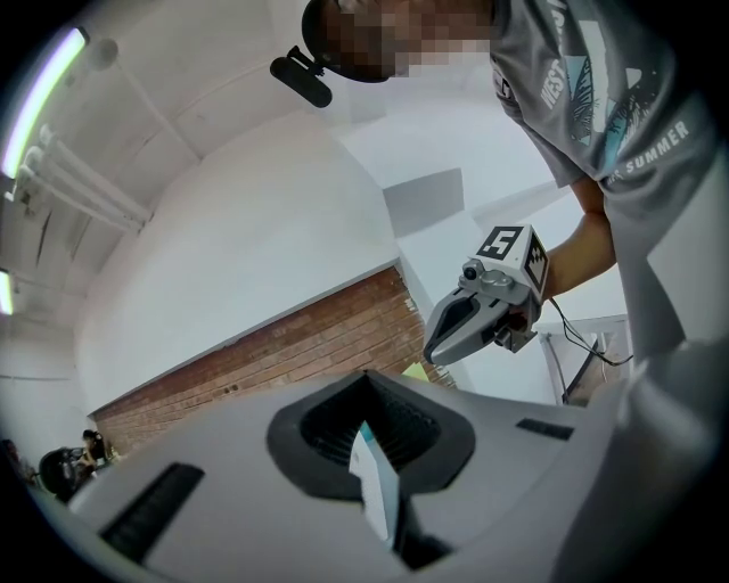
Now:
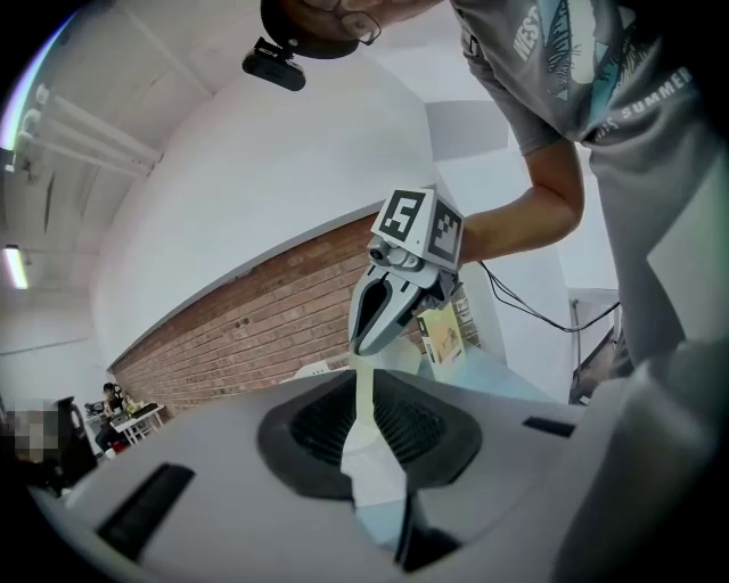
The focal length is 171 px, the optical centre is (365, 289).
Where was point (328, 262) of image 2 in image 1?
[309, 333]
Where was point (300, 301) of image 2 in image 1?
[285, 369]
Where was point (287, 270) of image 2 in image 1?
[272, 341]
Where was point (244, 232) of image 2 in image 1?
[230, 308]
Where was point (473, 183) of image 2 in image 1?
[431, 254]
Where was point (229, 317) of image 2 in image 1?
[218, 382]
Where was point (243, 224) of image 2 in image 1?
[229, 300]
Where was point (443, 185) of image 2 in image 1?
[405, 259]
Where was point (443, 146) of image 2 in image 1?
[401, 224]
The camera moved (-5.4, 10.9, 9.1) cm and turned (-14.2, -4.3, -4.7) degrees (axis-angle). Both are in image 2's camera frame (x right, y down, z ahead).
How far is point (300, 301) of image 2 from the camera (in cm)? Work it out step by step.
Same point in image 1: (285, 369)
Lens distortion: too large to triangulate
Estimated depth ≈ 76.1 cm
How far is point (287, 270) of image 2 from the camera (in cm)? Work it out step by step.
Same point in image 1: (272, 341)
Lens distortion: too large to triangulate
Estimated depth ≈ 76.1 cm
